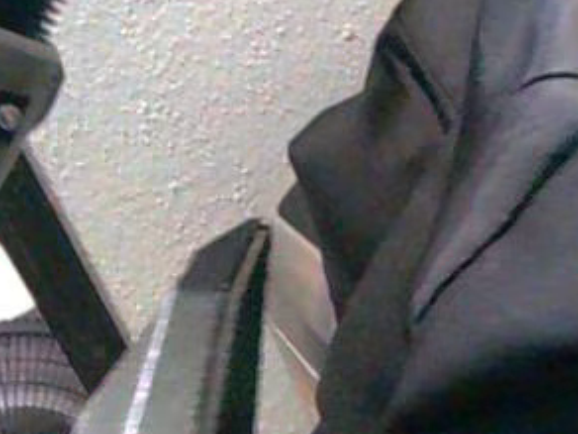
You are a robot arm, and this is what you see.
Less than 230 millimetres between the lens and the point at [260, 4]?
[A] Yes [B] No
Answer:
[B] No
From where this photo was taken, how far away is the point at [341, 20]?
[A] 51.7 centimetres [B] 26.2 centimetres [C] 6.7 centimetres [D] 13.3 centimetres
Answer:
[A] 51.7 centimetres
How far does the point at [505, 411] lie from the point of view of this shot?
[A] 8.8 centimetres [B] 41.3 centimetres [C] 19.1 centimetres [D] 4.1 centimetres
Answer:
[A] 8.8 centimetres
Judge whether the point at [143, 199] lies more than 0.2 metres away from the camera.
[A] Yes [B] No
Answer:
[A] Yes
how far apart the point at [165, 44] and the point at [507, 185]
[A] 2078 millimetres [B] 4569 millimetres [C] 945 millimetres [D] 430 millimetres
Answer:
[D] 430 millimetres
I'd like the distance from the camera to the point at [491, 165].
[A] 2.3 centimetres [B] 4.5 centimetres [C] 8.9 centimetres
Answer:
[C] 8.9 centimetres
